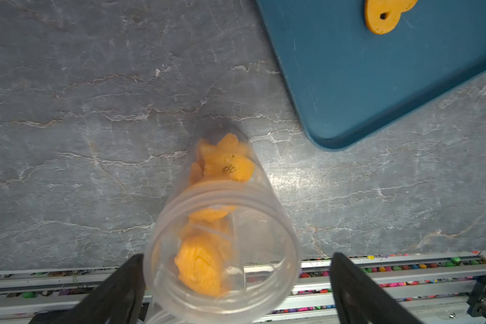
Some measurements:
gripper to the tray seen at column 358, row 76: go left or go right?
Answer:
right
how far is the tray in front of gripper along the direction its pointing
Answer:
5 in
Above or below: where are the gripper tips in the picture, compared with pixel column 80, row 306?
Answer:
above
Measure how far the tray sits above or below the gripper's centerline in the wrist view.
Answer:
up 3 in
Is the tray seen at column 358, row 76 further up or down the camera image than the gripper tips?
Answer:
up
